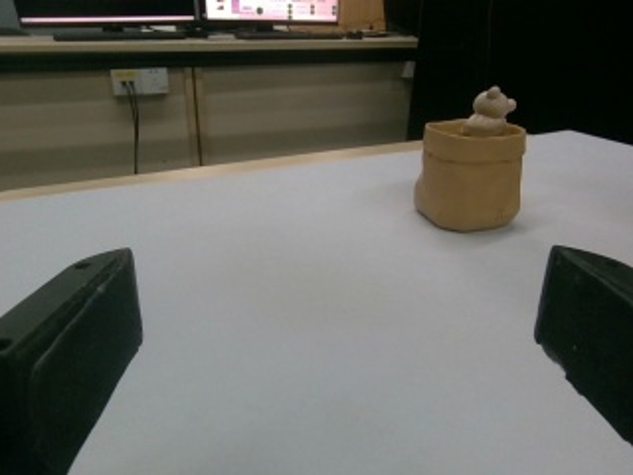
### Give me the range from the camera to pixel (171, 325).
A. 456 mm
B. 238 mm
B. 238 mm

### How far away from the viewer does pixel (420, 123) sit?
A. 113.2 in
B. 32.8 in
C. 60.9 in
C. 60.9 in

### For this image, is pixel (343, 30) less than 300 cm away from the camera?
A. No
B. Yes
B. Yes

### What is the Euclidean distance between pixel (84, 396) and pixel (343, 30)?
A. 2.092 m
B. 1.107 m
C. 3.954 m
A. 2.092 m

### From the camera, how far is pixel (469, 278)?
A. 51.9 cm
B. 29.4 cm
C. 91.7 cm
B. 29.4 cm

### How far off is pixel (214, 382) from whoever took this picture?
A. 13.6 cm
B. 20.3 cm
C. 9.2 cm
B. 20.3 cm

